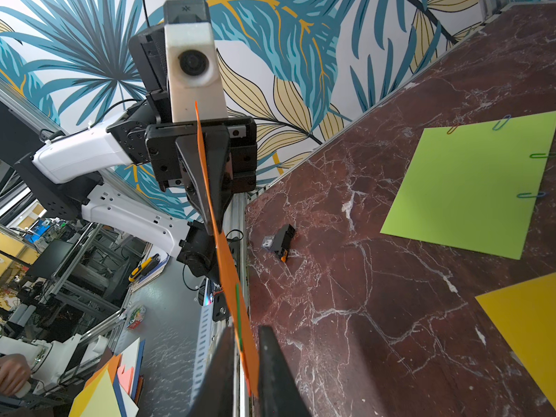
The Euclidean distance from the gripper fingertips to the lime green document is 37.2 centimeters.
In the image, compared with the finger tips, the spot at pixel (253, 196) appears higher.
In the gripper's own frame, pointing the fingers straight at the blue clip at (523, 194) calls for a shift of 33.1 centimeters right and 3.0 centimeters down.
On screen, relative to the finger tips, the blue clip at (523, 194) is higher.
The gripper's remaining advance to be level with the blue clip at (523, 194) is 19.7 centimeters.
